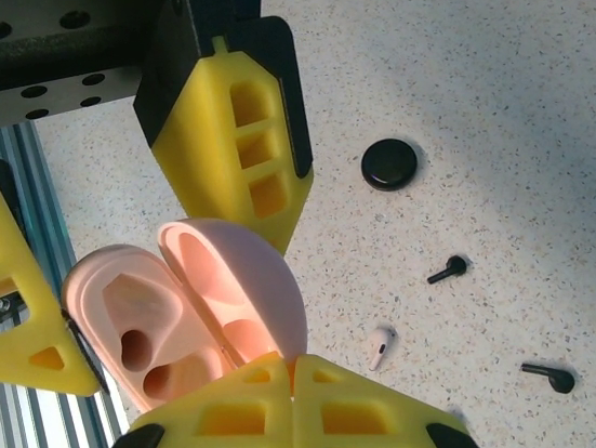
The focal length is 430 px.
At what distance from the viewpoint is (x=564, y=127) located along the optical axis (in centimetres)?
36.6

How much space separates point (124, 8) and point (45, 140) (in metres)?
0.486

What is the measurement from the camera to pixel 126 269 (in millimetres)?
92

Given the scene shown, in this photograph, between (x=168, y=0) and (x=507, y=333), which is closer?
(x=168, y=0)

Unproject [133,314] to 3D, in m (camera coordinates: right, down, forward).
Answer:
(-0.036, 0.020, 0.092)

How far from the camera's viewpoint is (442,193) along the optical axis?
0.371 meters

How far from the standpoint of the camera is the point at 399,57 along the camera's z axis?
1.406 ft

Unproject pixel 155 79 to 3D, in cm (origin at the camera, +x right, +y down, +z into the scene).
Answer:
(-4.2, -4.3, 12.4)

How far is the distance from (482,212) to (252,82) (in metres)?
0.304

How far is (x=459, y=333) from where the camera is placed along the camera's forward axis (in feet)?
1.084

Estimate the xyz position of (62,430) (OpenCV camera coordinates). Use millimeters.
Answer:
(-214, 187, 376)

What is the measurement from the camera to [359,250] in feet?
1.216

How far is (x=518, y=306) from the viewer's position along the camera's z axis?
327mm

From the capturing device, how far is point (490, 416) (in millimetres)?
307

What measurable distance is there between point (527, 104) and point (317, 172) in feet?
0.647

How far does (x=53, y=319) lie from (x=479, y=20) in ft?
1.530

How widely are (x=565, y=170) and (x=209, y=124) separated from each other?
1.147ft

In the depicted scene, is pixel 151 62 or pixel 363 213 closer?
pixel 151 62

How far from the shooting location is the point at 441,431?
61mm

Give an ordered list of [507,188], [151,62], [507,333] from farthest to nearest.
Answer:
[507,188] → [507,333] → [151,62]

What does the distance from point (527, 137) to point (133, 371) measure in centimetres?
38.1

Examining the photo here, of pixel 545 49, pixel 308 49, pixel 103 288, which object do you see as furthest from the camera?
pixel 308 49

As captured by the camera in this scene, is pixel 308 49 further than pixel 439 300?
Yes
